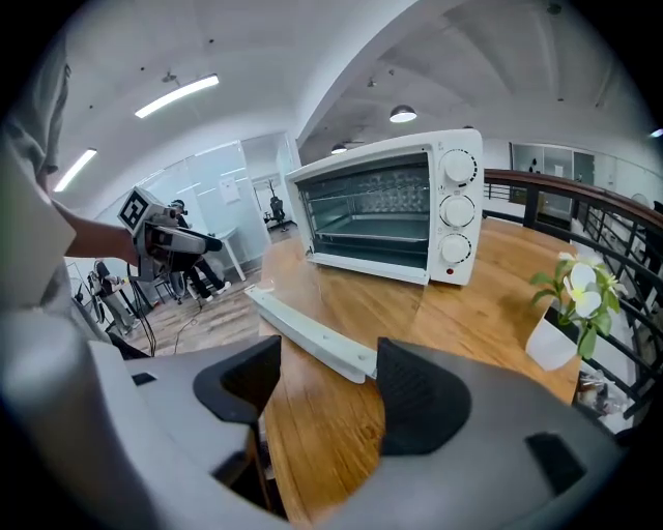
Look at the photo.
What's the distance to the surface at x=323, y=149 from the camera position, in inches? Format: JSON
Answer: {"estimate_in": 172.3}
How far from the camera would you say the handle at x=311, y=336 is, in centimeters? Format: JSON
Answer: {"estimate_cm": 19.4}
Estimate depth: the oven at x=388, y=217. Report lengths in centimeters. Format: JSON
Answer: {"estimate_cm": 50.3}
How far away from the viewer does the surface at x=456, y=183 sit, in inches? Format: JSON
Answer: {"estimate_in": 6.9}
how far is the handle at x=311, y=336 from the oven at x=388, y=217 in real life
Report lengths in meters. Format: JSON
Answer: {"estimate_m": 0.454}
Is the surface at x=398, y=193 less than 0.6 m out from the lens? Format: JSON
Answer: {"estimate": true}
